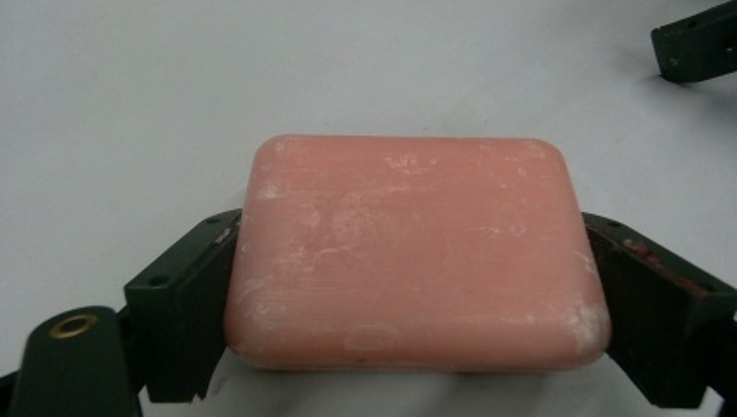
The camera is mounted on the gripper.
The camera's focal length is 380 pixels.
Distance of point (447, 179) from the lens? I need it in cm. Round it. 8
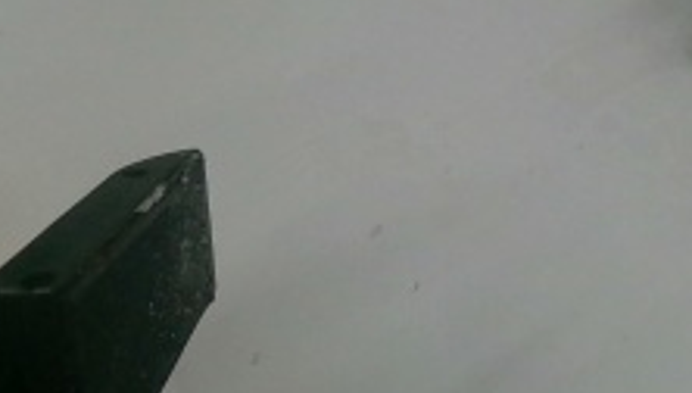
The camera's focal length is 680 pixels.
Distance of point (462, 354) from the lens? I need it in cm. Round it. 19
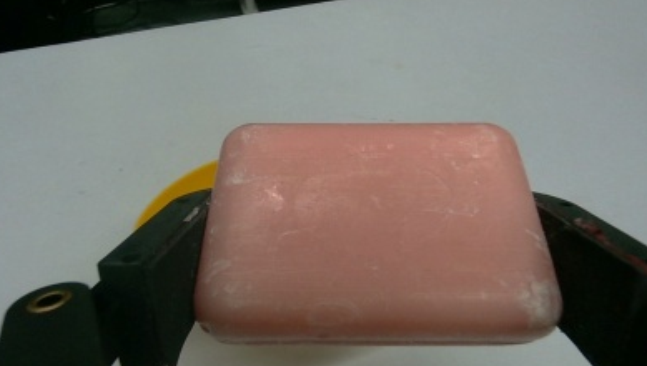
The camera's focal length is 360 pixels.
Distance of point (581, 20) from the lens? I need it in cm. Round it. 37
